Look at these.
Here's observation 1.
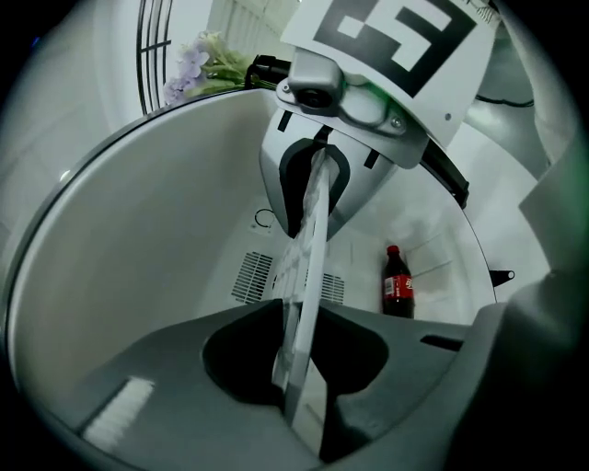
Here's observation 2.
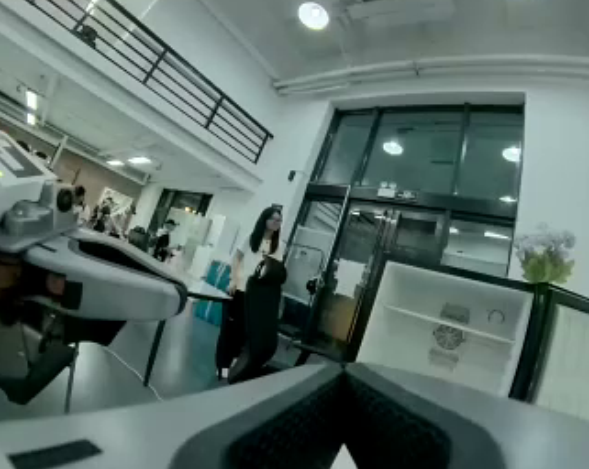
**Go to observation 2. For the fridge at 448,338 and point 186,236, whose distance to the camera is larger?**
Point 186,236.

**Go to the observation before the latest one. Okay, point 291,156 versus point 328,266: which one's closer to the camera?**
Point 291,156.

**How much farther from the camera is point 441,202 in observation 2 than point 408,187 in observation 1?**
336.5cm.

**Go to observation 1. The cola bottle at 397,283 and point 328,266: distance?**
15.0cm.

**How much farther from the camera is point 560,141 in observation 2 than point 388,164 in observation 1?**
240.1cm.

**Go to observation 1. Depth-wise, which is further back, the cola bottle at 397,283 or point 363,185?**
The cola bottle at 397,283.

